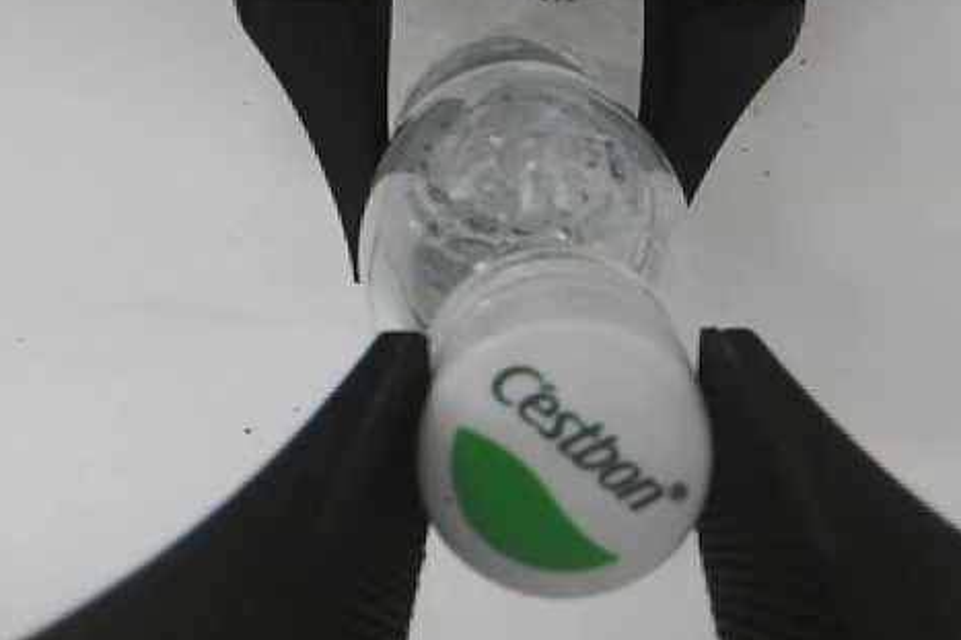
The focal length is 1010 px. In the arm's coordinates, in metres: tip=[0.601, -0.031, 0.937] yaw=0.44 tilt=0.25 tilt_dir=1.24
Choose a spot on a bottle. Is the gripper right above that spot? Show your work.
Bottle: pixel (523, 206)
Going straight down, the gripper lands at: (567, 410)
Gap right in the image ≈ 0.001 m
Gap up in the image ≈ 0.015 m
Image right, in the arm's axes = (cos(yaw), sin(yaw)) = (cos(0.44), sin(0.44)) = (0.905, 0.426)
Image up, in the arm's axes = (-sin(yaw), cos(yaw)) = (-0.426, 0.905)
Move = gap right * image right + gap up * image up = 0.001 * (0.905, 0.426) + 0.015 * (-0.426, 0.905) = (-0.005, 0.014) m
New position = tip + move = (0.601, -0.031) + (-0.005, 0.014) = (0.596, -0.017) m
Length of the move = sqrt((-0.005)^2 + 0.014^2) = 0.015 m
Lined up (within 0.02 m)? 0.015 < 0.02, so yes
